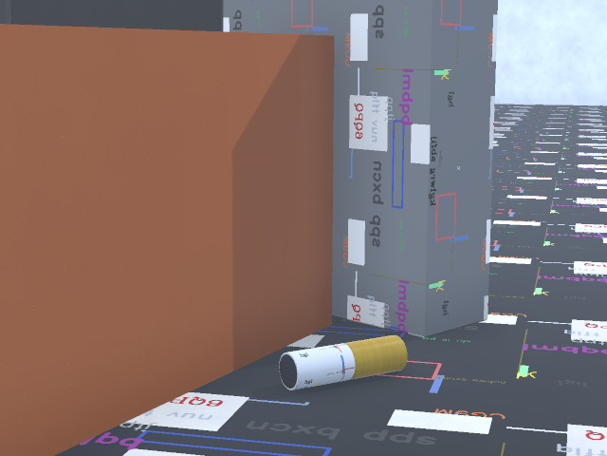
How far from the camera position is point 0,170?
40.0 cm

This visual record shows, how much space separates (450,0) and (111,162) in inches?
9.43

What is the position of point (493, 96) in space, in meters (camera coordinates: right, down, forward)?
(0.112, -0.077, 0.643)

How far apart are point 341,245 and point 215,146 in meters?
0.158

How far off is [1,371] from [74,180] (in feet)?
0.266

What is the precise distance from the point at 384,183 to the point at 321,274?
0.064 metres

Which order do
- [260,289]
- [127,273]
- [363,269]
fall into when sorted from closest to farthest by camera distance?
[127,273]
[260,289]
[363,269]

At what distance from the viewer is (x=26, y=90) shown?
1.338ft

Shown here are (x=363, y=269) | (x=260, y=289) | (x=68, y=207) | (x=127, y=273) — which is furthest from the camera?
(x=363, y=269)

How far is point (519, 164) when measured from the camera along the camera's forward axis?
1596 millimetres

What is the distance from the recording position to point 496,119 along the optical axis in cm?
270.3

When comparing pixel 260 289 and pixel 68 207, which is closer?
pixel 68 207

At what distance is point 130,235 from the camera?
471 millimetres

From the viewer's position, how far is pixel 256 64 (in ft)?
1.811

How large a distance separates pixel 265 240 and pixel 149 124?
0.392 feet

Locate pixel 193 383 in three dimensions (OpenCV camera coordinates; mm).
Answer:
(-53, 75, 525)

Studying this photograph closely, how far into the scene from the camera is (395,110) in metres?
0.619

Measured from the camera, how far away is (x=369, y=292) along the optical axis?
2.126ft

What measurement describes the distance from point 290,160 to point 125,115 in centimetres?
14.7

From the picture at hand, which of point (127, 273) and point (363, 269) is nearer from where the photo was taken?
point (127, 273)

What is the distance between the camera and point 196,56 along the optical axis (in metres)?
0.505

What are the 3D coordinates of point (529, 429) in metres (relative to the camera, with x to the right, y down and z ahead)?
(0.098, 0.087, 0.472)

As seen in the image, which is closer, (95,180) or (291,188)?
(95,180)
